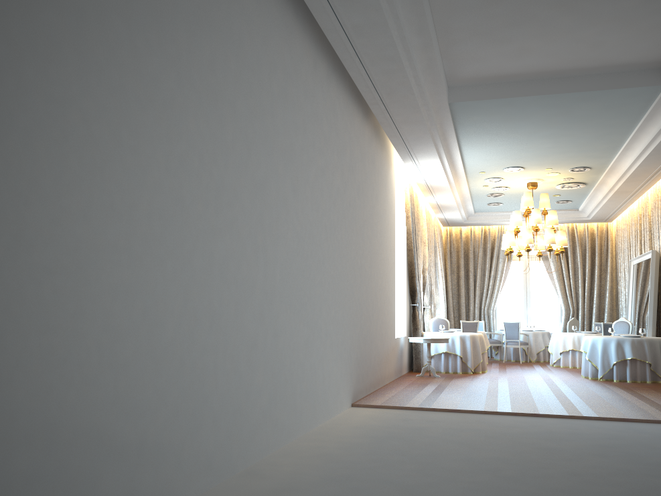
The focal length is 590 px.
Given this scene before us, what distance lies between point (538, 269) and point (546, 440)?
19.8 meters

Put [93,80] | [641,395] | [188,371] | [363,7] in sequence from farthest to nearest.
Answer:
[641,395] > [363,7] > [188,371] > [93,80]

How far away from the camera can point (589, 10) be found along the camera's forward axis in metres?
6.59

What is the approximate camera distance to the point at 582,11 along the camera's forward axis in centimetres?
661

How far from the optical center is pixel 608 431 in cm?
635

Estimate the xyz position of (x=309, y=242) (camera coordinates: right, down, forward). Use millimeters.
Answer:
(-225, -53, 6242)

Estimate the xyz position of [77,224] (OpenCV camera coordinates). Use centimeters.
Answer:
(-120, -11, 282)

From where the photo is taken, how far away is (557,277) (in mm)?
17738

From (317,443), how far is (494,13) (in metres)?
5.01

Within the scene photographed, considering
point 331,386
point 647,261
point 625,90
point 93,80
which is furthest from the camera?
point 647,261

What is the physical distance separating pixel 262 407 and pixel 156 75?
2797 mm

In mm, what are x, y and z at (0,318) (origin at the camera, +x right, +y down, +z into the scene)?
(-1317, 279, 2377)

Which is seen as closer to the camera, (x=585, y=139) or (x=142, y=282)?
(x=142, y=282)

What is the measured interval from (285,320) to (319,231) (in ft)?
4.70

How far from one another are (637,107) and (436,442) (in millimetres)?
6237

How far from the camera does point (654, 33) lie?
7.08 meters

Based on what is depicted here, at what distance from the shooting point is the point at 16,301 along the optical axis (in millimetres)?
2458

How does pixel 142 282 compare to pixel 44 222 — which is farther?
pixel 142 282

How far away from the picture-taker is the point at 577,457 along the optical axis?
201 inches

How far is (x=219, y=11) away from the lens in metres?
4.33

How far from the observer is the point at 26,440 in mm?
2494

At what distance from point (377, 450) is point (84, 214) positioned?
3.52m

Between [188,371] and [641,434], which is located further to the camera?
[641,434]
